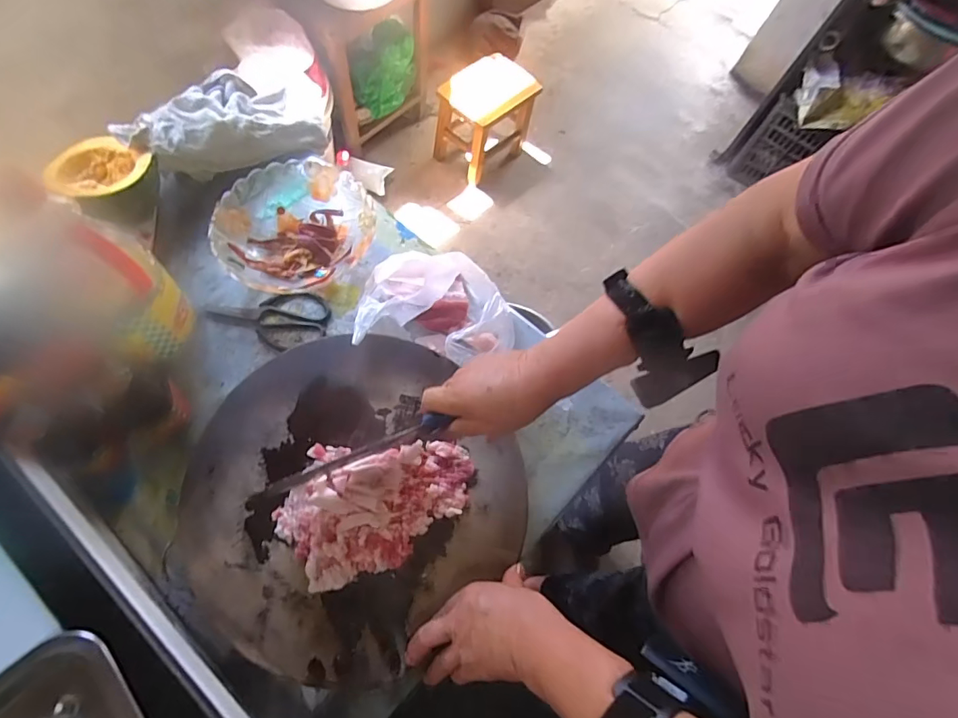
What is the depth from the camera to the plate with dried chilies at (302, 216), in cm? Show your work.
Edges: (208, 225), (375, 225)
Real span across the line of sight ~ 23.9 cm
Span in pixels = 375 - 208 = 167 px
Focal length ~ 490 px
Depth = focal length * real span / span in pixels = 490 * 23.9 / 167 = 70.1 cm
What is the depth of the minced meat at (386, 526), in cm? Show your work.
Edges: (278, 538), (471, 460)
Real span across the line of sight ~ 22.0 cm
Span in pixels = sqrt((471 - 278)**2 + (538 - 460)**2) = 208 px
Depth = focal length * real span / span in pixels = 490 * 22.0 / 208 = 51.8 cm
